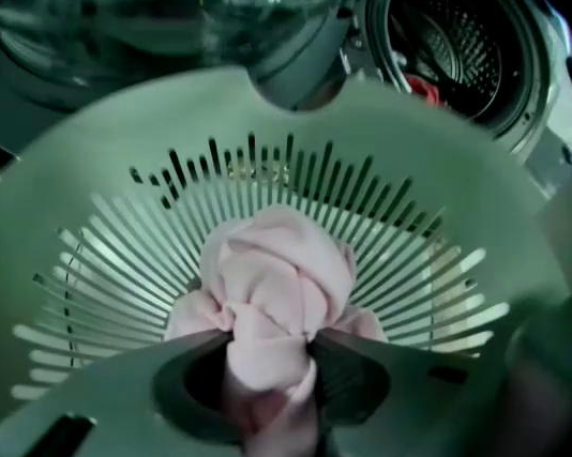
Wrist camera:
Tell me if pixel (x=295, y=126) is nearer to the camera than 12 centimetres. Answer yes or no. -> no
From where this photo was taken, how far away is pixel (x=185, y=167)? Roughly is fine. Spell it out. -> fifteen centimetres
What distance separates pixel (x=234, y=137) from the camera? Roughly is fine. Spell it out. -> fifteen centimetres
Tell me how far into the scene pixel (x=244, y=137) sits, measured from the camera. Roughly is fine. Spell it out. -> sixteen centimetres
